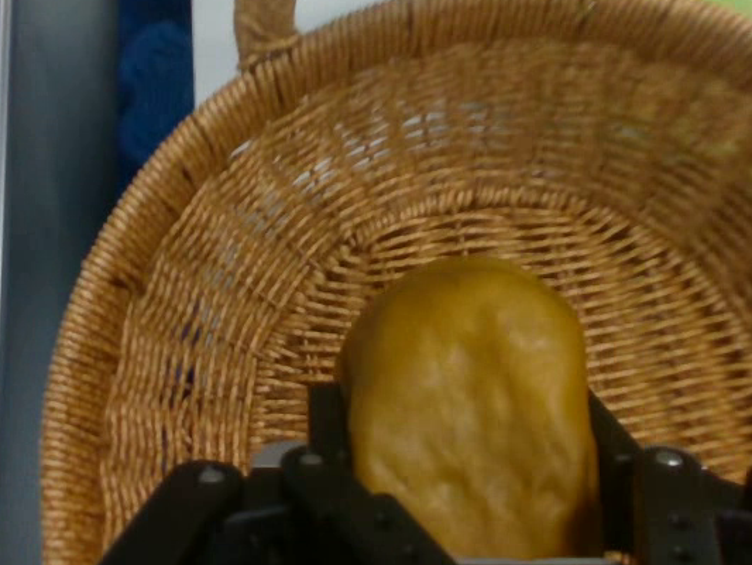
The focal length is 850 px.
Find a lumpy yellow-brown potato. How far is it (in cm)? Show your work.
Position in the image: (471, 406)
Edges: (347, 427), (588, 400)
Size in pixels = √((588 - 347)² + (427 - 400)²) = 243 px
Physical size ≈ 4.3 cm
Depth = focal length · physical size / size in pixels = 850 · 4.3 / 243 = 15.0 cm
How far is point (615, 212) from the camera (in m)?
0.31
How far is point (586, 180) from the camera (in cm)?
31.1
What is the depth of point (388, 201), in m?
0.32
